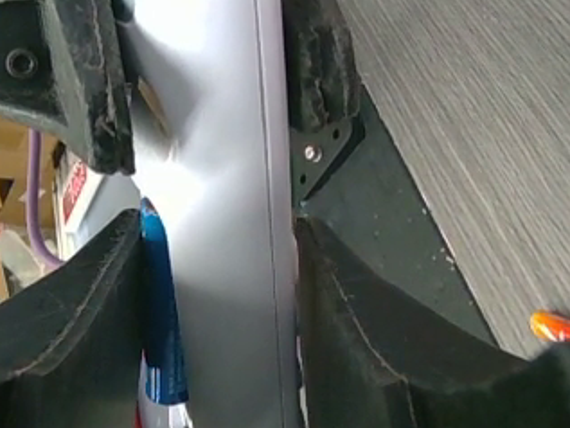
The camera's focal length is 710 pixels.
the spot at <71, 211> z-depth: 83.7 cm.
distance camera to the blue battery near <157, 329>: 12.5 cm.
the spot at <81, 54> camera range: 8.7 cm.
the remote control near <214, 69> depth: 8.9 cm.
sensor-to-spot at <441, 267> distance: 33.9 cm.
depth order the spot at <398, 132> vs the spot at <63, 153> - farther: The spot at <63, 153>.
